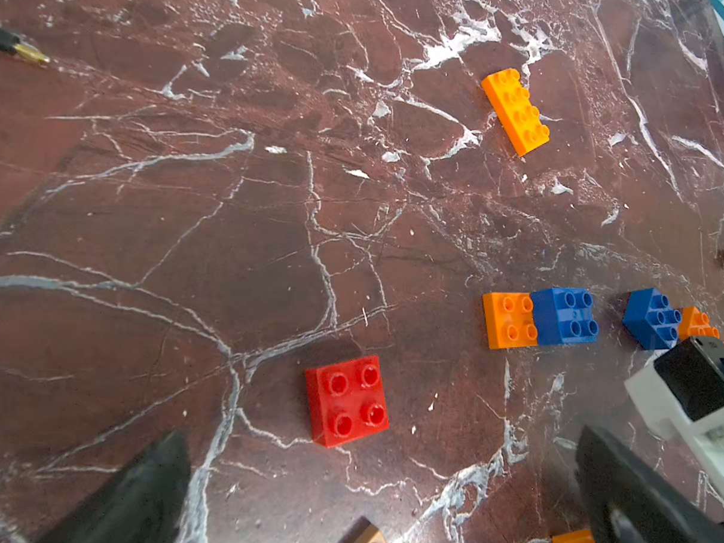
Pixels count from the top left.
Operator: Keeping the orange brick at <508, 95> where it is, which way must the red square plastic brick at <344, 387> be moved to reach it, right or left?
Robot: Right
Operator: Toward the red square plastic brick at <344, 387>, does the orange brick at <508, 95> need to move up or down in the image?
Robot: Down
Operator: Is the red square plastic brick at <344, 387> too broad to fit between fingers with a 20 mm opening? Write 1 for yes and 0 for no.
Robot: 1
